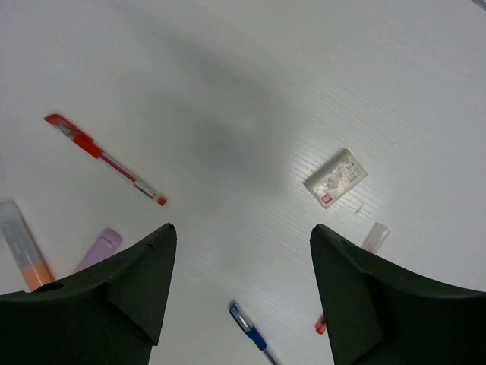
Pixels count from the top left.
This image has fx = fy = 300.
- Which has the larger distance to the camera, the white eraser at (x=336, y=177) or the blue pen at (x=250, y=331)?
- The blue pen.
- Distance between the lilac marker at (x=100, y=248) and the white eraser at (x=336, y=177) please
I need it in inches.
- 10 in.
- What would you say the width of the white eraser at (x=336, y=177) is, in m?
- 0.04 m.
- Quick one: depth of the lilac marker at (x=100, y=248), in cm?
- 32 cm.
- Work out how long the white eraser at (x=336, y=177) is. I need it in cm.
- 5 cm.
